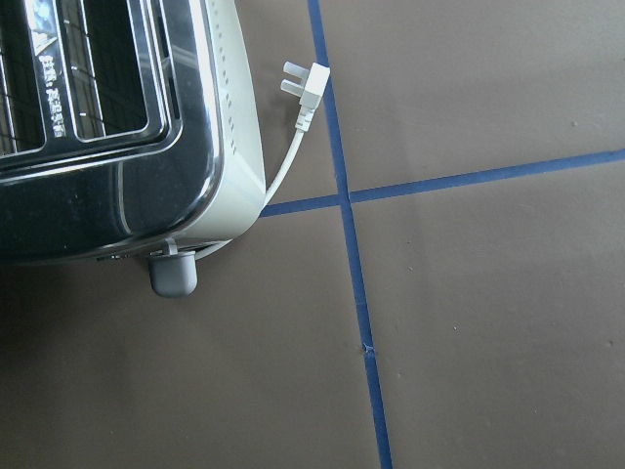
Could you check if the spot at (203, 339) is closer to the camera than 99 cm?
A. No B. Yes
B
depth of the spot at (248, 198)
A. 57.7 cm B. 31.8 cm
B
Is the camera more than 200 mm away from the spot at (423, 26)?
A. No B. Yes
B
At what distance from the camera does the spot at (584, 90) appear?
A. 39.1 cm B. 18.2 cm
A
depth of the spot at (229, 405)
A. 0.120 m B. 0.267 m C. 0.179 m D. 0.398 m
D
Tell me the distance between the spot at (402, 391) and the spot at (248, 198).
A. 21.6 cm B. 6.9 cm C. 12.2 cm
A
